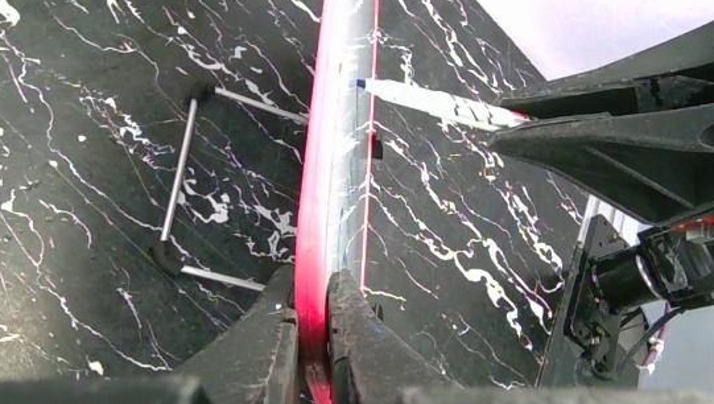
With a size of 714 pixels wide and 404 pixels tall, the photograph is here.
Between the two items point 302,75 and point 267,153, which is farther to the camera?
point 302,75

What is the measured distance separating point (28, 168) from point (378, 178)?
0.927 ft

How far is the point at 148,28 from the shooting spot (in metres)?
0.425

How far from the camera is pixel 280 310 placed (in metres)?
0.107

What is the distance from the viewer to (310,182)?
0.391 ft

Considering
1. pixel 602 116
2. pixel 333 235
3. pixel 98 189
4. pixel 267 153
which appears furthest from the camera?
pixel 267 153

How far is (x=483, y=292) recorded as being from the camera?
21.16 inches

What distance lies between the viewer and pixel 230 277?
0.382m

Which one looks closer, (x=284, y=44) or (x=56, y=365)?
(x=56, y=365)

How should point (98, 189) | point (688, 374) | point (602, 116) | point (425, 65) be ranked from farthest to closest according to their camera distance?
1. point (688, 374)
2. point (425, 65)
3. point (98, 189)
4. point (602, 116)

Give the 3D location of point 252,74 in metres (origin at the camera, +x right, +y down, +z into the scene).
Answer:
(-0.087, -0.106, 0.471)

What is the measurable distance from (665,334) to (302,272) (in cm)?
72.5

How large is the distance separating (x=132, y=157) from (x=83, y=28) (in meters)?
0.103

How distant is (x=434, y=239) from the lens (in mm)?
525

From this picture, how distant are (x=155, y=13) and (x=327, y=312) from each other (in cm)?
39.1

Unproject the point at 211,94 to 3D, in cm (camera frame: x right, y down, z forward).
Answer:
(-11.3, -8.3, 43.6)

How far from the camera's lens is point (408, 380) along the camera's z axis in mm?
78

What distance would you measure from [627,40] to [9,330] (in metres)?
0.763

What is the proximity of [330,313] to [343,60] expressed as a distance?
61 millimetres

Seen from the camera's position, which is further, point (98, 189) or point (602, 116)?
point (98, 189)

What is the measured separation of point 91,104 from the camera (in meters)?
0.371

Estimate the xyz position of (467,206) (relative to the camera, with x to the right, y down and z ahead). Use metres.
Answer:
(0.109, 0.005, 0.575)

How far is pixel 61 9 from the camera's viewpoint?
0.386 metres
